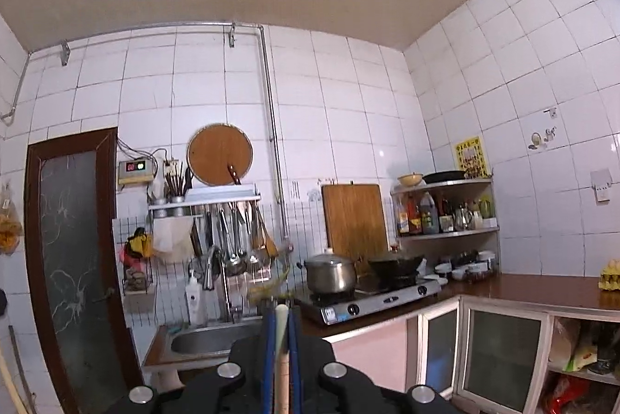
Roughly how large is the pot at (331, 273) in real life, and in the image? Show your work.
Actual size ≈ 23.5 cm
Opposite edges: (307, 284), (353, 264)
Apparent size = √((353 - 307)² + (284 - 264)²) = 50 px
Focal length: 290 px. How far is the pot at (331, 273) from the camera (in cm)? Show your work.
Depth = focal length × actual size / apparent size = 290 × 23.5 / 50 = 136.3 cm
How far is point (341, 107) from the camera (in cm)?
178.7
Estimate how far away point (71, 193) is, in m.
1.30
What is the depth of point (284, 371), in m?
0.11
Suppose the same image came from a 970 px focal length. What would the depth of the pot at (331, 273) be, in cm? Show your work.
Depth = focal length × actual size / apparent size = 970 × 23.5 / 50 = 455.9 cm
